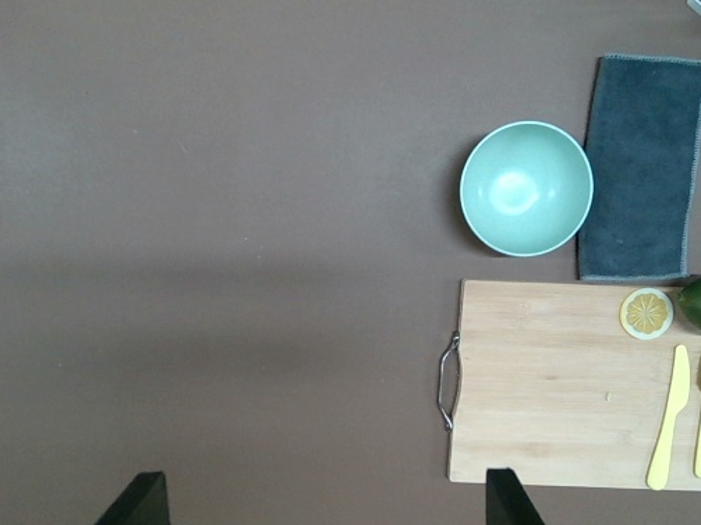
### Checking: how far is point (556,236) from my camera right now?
21.6 inches

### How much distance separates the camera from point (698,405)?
23.4 inches

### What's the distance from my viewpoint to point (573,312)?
23.1 inches

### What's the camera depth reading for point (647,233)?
23.0 inches

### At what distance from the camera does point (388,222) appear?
23.3 inches

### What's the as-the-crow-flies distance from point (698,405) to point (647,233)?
8.2 inches

